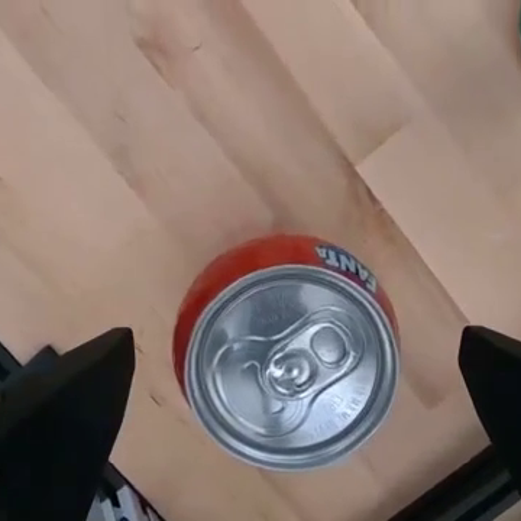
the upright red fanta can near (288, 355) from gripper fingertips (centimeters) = 0.8
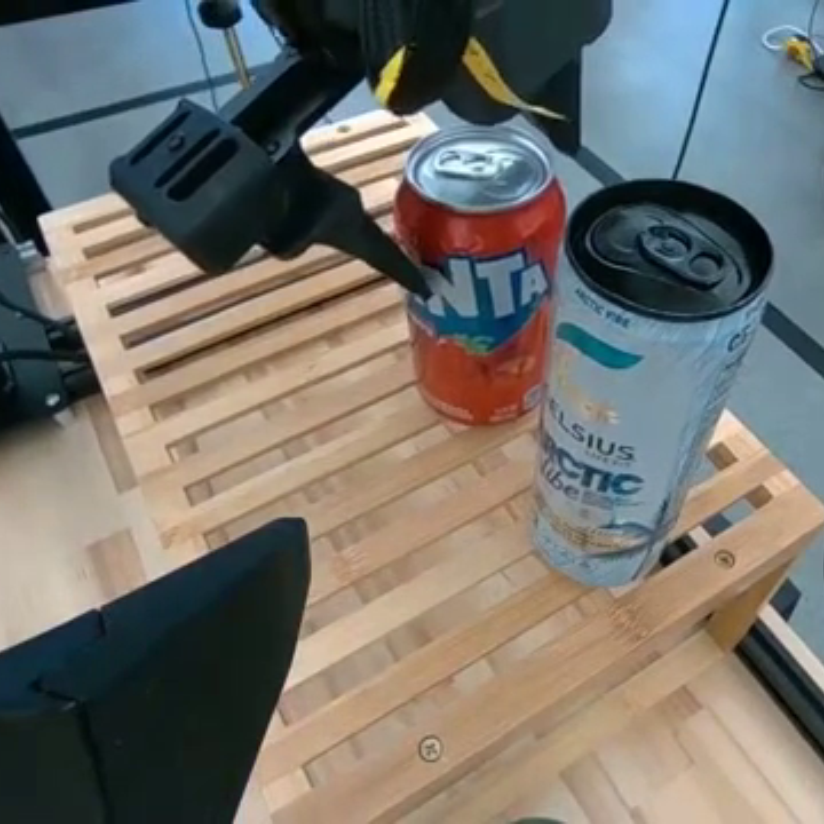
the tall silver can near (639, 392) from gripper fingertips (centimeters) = 9.9
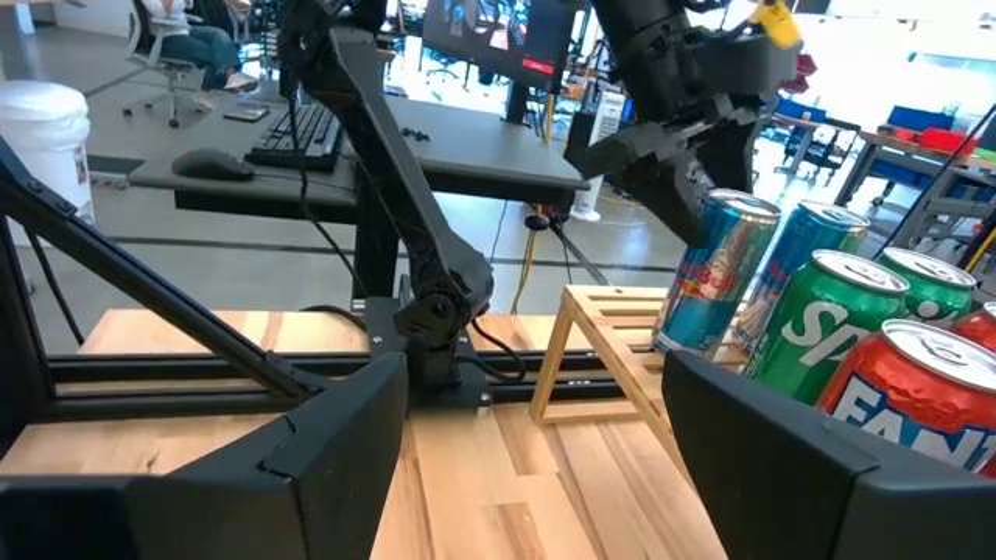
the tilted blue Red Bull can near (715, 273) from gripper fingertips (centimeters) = 29.8
